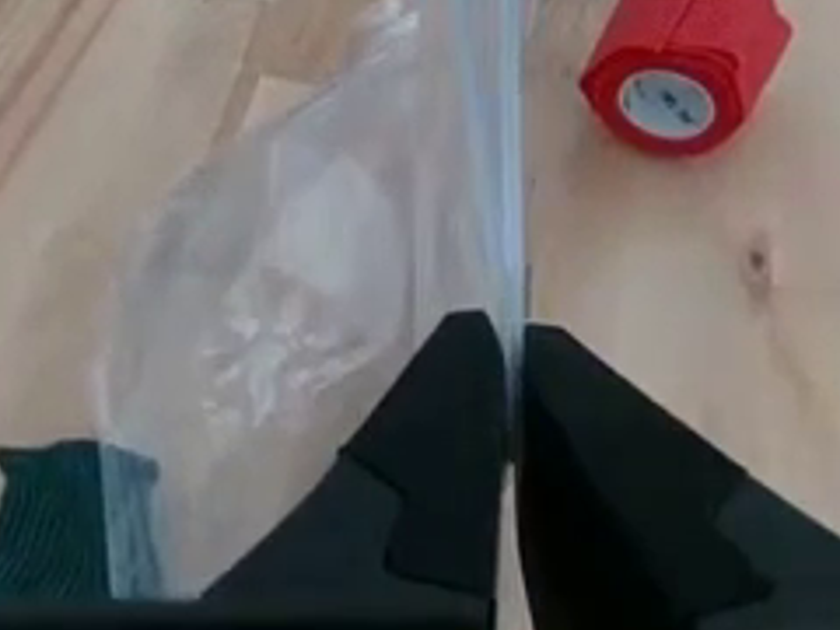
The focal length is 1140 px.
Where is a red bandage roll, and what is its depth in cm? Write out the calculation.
Position in the image: (691, 47)
Edges: (617, 8), (764, 81)
Apparent span = √((764 - 617)² + (81 - 8)²) = 164 px
Real span ≈ 5.0 cm
Distance from the camera = focal length · real span / apparent span = 1140 · 5.0 / 164 = 34.8 cm
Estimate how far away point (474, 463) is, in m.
0.074
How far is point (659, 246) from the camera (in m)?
0.353
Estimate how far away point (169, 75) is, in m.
0.391
